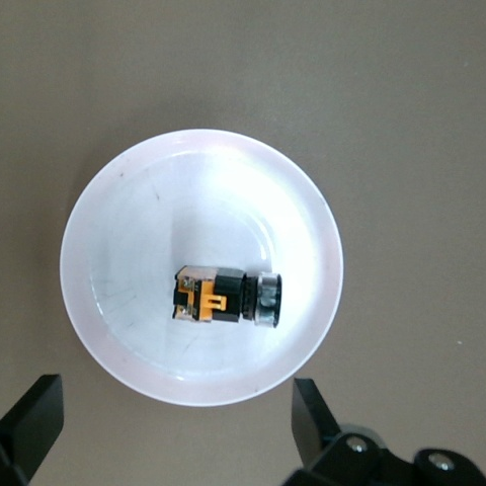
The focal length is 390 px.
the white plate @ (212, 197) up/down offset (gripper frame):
79 mm up.
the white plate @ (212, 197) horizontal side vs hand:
Right.
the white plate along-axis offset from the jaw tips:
108 mm.
